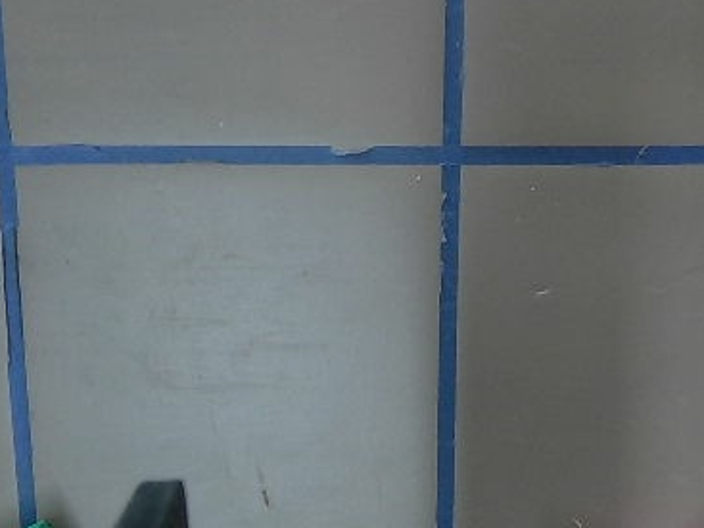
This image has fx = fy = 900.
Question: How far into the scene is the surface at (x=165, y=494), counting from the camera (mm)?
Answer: 137 mm

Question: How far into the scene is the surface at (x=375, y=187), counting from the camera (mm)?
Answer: 474 mm

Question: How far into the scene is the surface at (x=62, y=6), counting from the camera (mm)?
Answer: 470 mm

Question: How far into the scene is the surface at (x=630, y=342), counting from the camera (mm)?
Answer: 479 mm

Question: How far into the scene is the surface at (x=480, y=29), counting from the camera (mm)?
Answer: 458 mm

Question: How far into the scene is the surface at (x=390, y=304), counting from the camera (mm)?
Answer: 484 mm

